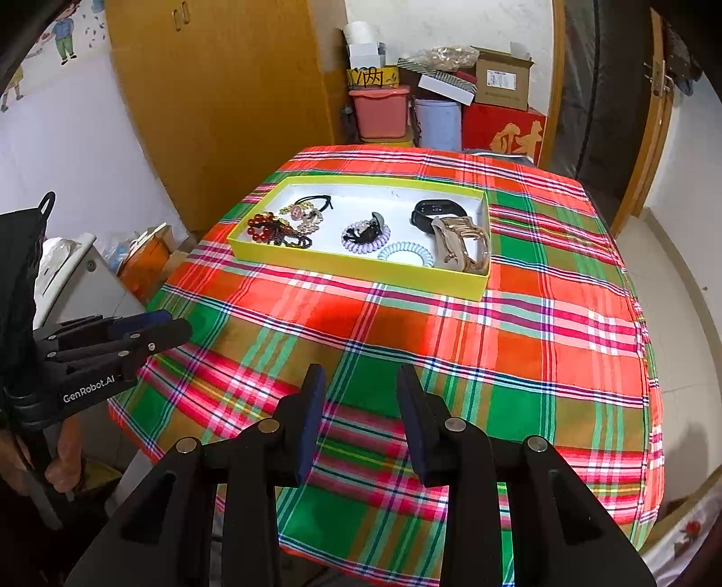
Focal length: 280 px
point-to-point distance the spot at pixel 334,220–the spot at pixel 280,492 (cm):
30
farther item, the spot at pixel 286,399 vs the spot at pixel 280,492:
spot at pixel 280,492
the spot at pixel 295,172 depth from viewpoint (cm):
45
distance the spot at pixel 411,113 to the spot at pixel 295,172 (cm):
79
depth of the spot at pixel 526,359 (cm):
20
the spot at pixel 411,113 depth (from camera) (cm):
92
